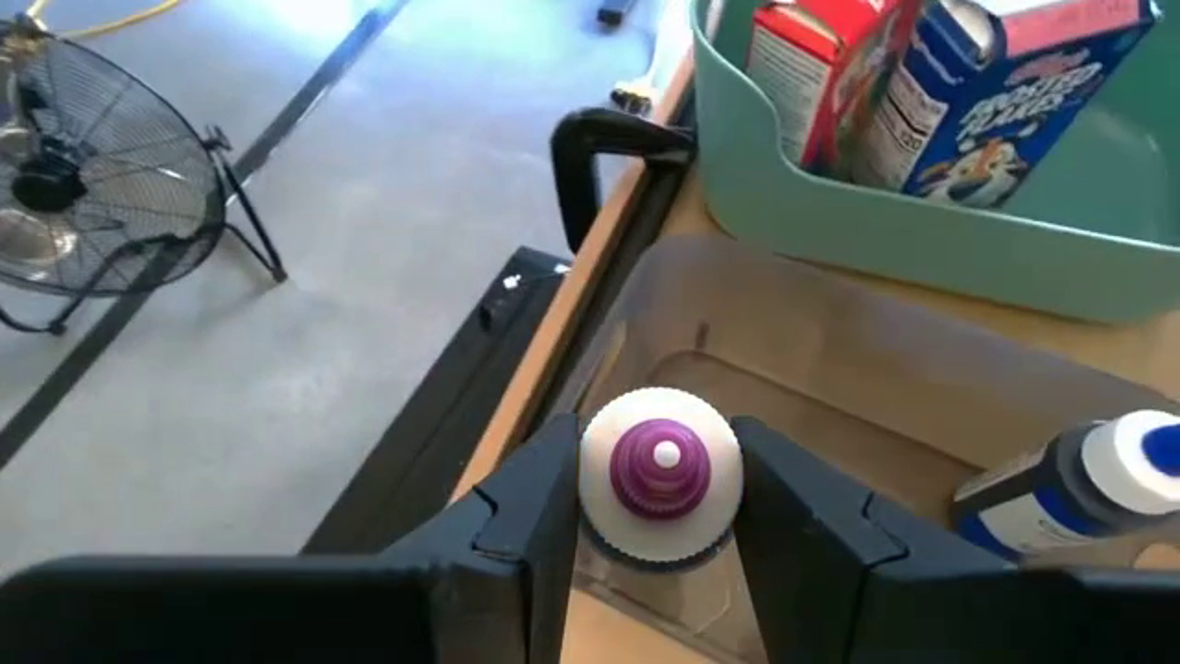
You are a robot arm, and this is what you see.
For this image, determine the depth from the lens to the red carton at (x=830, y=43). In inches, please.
8.8
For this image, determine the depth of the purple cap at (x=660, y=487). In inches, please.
3.5
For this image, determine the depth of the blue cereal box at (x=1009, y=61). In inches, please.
8.3
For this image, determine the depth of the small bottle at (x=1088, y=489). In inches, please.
6.7
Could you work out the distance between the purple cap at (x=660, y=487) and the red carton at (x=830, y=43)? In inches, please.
8.1
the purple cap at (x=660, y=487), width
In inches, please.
0.6
